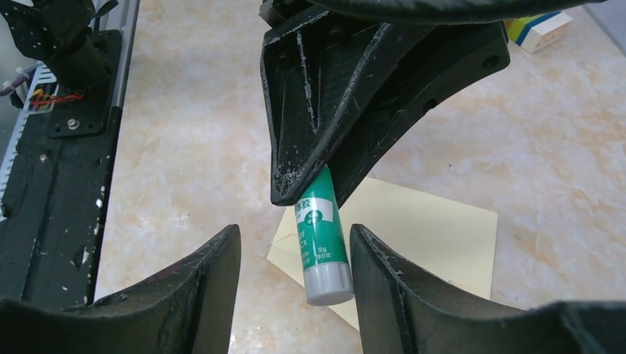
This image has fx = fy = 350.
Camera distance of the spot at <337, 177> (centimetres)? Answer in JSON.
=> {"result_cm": 17}
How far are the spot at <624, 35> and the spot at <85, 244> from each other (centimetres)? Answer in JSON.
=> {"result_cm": 78}
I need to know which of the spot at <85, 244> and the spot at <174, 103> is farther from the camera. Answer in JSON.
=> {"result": "spot at <174, 103>"}
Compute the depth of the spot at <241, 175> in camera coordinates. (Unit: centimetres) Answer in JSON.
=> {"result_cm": 41}
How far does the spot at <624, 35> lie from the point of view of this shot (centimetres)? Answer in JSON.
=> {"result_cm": 54}
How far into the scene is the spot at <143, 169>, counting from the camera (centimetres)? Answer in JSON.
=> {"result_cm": 42}
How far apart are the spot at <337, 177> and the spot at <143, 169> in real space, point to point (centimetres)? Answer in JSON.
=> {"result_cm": 32}
